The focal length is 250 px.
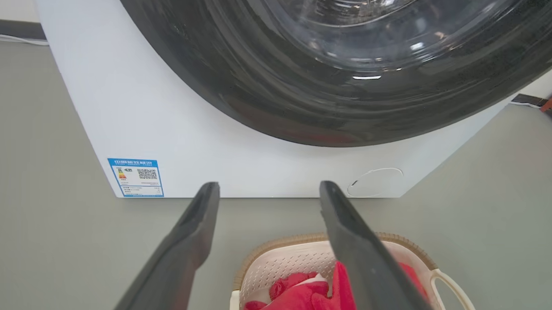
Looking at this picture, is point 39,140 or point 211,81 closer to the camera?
point 211,81

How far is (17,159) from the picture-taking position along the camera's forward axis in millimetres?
463

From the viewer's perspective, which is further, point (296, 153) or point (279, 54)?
point (296, 153)

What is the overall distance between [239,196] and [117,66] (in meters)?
0.304

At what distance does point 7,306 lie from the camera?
0.321 meters

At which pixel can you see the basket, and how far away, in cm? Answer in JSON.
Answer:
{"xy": [284, 261], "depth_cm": 34.1}

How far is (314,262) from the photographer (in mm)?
354

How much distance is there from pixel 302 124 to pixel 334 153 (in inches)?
5.30

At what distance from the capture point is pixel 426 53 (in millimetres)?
282

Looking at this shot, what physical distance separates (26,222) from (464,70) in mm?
684

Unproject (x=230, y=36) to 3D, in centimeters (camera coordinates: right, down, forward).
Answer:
(-4.0, -10.5, 21.7)

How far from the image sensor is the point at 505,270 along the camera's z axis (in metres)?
0.525

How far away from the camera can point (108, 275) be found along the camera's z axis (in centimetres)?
37.3

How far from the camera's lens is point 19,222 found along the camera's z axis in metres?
0.393

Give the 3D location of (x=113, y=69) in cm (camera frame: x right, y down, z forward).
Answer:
(-15.8, -8.4, 23.4)

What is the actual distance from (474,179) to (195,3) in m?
0.804

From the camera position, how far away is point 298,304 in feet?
1.019

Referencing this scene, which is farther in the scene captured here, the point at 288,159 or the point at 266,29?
the point at 288,159
